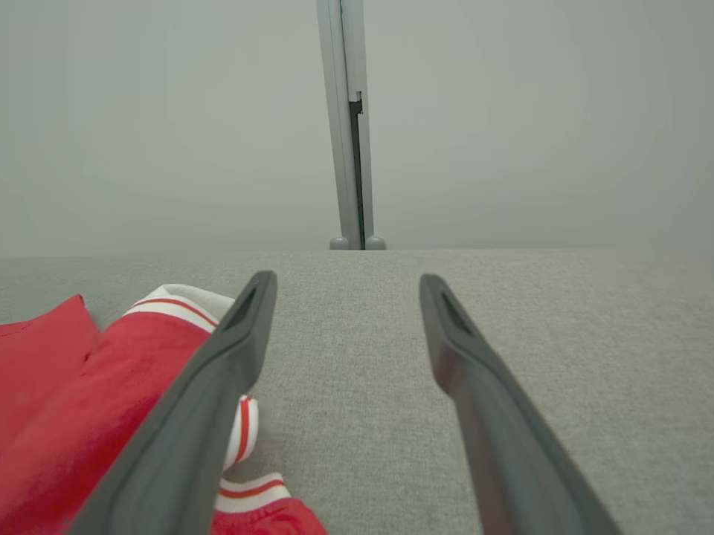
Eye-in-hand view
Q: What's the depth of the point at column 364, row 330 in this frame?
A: ~276 mm.
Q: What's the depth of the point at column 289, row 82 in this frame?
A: ~577 mm.
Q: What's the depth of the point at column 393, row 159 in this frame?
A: ~619 mm.
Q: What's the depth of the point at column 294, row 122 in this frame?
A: ~607 mm.
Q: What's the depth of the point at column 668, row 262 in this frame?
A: ~349 mm.
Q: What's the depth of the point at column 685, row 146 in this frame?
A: ~540 mm.
